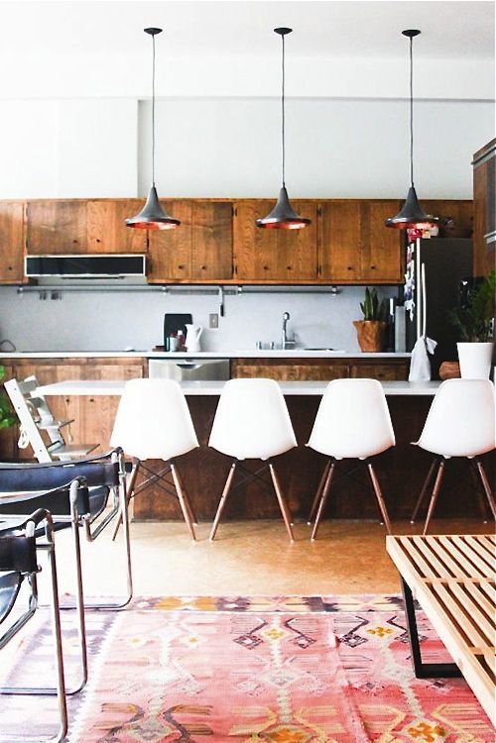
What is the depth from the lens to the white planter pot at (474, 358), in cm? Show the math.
Edges: (474, 342), (474, 379)
Actual size across the view ≈ 21.1 cm
Size in pixels = 379 - 342 = 37 px
Focal length ≈ 870 px
Distance = focal length · actual size / size in pixels = 870 · 21.1 / 37 = 496.1 cm
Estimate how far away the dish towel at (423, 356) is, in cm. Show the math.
Edges: (426, 336), (418, 383)
Actual size across the view ≈ 34.2 cm
Size in pixels = √((426 - 418)² + (383 - 336)²) = 48 px
Distance = focal length · actual size / size in pixels = 870 · 34.2 / 48 = 619.9 cm
